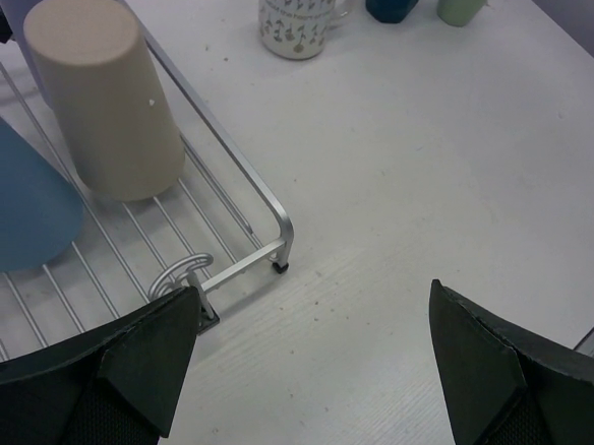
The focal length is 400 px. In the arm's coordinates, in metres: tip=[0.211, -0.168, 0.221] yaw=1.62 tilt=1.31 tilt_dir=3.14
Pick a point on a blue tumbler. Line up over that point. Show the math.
Blue tumbler: pixel (42, 207)
Where the gripper would land: (271, 382)
Error right in the image ≈ -0.165 m
Error up in the image ≈ 0.094 m
Image right, in the arm's axes = (cos(yaw), sin(yaw)) = (cos(1.62), sin(1.62)) = (-0.049, 0.999)
Image up, in the arm's axes = (-sin(yaw), cos(yaw)) = (-0.999, -0.049)
Move = error right · image right + error up · image up = -0.165 · (-0.049, 0.999) + 0.094 · (-0.999, -0.049) = (-0.086, -0.169) m
New position = tip + move = (0.211, -0.168) + (-0.086, -0.169) = (0.125, -0.337) m
Distance to move = √((-0.086)² + (-0.169)²) = 0.190 m
Already lined up (within 0.02 m)? 0.190 ≥ 0.02, so no
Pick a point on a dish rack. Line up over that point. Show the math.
Dish rack: pixel (103, 278)
Where the gripper would land: (271, 382)
Error right in the image ≈ -0.149 m
Error up in the image ≈ 0.080 m
Image right, in the arm's axes = (cos(yaw), sin(yaw)) = (cos(1.62), sin(1.62)) = (-0.049, 0.999)
Image up, in the arm's axes = (-sin(yaw), cos(yaw)) = (-0.999, -0.049)
Move = error right · image right + error up · image up = -0.149 · (-0.049, 0.999) + 0.080 · (-0.999, -0.049) = (-0.073, -0.153) m
New position = tip + move = (0.211, -0.168) + (-0.073, -0.153) = (0.138, -0.321) m
Distance to move = √((-0.073)² + (-0.153)²) = 0.170 m
Already lined up (within 0.02 m)? 0.170 ≥ 0.02, so no
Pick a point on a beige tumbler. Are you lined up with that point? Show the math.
Beige tumbler: pixel (84, 40)
Where the gripper would land: (271, 382)
Error right in the image ≈ -0.127 m
Error up in the image ≈ 0.157 m
Image right, in the arm's axes = (cos(yaw), sin(yaw)) = (cos(1.62), sin(1.62)) = (-0.049, 0.999)
Image up, in the arm's axes = (-sin(yaw), cos(yaw)) = (-0.999, -0.049)
Move = error right · image right + error up · image up = -0.127 · (-0.049, 0.999) + 0.157 · (-0.999, -0.049) = (-0.151, -0.135) m
New position = tip + move = (0.211, -0.168) + (-0.151, -0.135) = (0.060, -0.303) m
Distance to move = √((-0.151)² + (-0.135)²) = 0.203 m
Lined up (within 0.02 m)? 0.203 ≥ 0.02, so no
